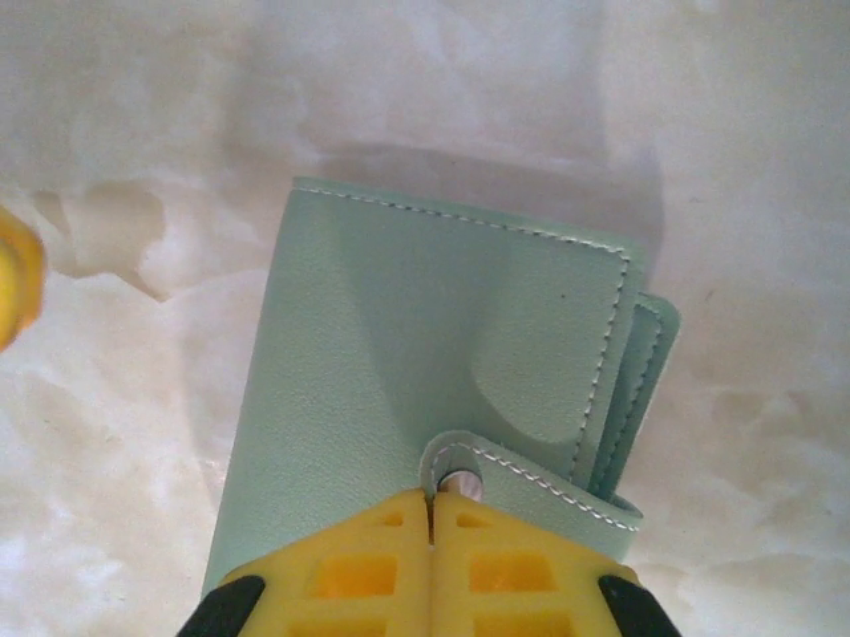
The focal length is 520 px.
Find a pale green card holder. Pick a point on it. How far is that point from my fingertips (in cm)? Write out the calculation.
Where the fingertips would meet: at (428, 521), depth ≈ 9.3 cm
Pale green card holder: at (438, 339), depth ≈ 10.0 cm
Ahead = object depth - fingertip depth = 10.0 - 9.3 = 0.7 cm
Right of the fingertips ≈ 0.2 cm
Down from the fingertips ≈ -3.2 cm
Total distance = √(ahead² + right² + down²) = √(0.7² + 0.2² + (-3.2)²) = 3.3 cm
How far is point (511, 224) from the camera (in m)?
0.10
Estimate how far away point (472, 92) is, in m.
0.11
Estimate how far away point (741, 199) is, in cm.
10.1
